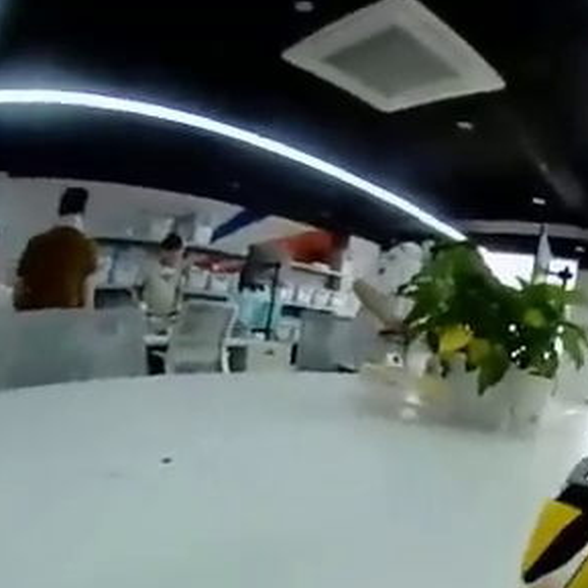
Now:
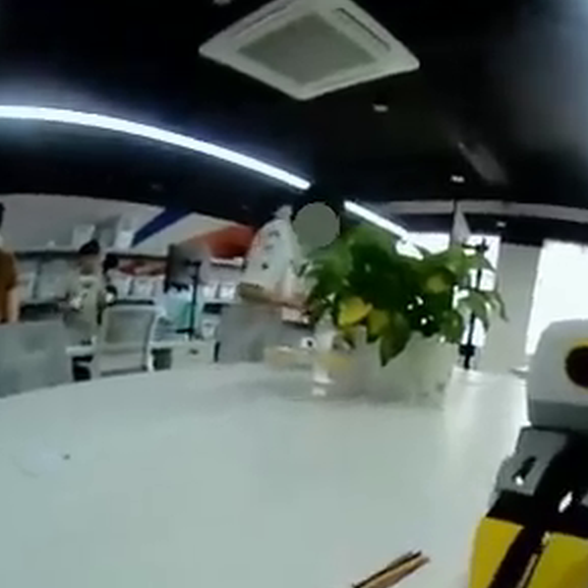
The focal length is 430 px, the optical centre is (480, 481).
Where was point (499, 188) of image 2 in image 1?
[579, 213]
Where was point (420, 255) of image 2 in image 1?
[519, 285]
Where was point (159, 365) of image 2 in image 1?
[235, 362]
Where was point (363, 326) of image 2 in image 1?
[462, 353]
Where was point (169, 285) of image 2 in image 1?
[245, 284]
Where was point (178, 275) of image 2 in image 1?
[254, 275]
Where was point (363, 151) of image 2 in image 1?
[445, 167]
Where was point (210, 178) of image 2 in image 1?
[291, 181]
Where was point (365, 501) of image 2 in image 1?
[483, 540]
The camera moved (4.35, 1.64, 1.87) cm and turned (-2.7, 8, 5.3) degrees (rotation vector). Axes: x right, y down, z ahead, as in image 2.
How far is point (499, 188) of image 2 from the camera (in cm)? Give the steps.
Match in image 1: (579, 213)
Lens distortion: too large to triangulate
Estimated depth ≈ 412.2 cm
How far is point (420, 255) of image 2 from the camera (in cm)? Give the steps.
Match in image 1: (519, 285)
Lens distortion: too large to triangulate
Estimated depth ≈ 66.3 cm
